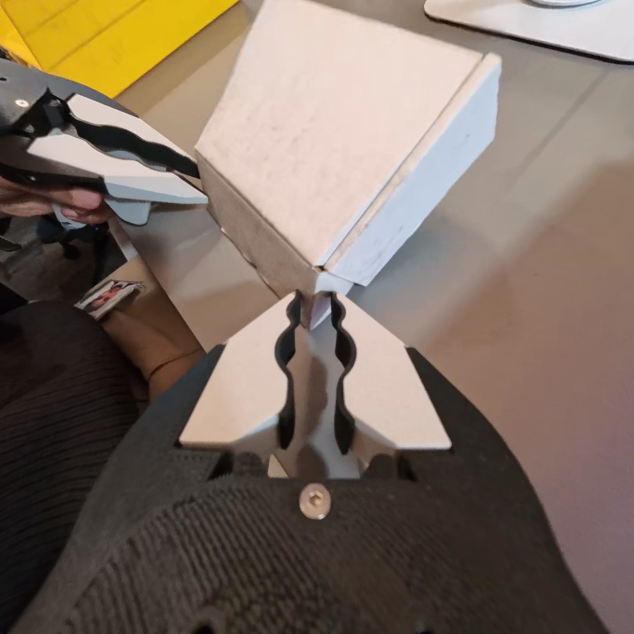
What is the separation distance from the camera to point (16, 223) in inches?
61.74

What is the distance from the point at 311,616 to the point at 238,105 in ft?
0.721

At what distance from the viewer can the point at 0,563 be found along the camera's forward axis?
134 millimetres

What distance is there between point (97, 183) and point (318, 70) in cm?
15.5

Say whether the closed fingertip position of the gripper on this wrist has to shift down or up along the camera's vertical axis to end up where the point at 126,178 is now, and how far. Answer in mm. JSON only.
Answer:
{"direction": "up", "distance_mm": 79}

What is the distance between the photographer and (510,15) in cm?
24.9

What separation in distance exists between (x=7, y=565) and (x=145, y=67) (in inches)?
20.02

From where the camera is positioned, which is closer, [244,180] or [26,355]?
[244,180]

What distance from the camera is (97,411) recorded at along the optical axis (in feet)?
0.558

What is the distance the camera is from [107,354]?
196mm

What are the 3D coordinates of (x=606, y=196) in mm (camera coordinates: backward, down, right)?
(-169, -77, 184)

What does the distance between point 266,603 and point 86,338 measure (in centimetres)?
23.7

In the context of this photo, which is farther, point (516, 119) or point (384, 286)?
point (516, 119)

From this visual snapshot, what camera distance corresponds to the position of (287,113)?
5.73 inches

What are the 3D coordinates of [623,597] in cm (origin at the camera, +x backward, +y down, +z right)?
(-10.5, 11.1, 12.2)

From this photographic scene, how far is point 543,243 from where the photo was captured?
0.166 m

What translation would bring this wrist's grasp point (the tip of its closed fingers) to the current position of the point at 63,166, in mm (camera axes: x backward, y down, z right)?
(-14, -80, -159)

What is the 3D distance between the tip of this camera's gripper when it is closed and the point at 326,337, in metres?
0.034

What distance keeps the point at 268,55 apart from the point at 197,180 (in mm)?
123

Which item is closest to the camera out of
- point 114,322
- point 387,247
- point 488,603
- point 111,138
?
point 488,603

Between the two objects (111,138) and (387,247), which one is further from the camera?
(111,138)

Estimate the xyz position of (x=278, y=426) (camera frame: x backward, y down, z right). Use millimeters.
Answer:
(-69, 29, -10)

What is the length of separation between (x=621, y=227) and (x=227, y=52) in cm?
44.6

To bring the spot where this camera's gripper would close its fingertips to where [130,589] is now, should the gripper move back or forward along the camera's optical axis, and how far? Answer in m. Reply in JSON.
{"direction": "back", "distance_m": 0.113}

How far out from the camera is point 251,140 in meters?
0.157

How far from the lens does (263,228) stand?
0.153 meters

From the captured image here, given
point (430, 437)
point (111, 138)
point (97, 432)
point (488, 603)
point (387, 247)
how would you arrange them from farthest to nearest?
point (111, 138) > point (97, 432) > point (387, 247) > point (430, 437) > point (488, 603)
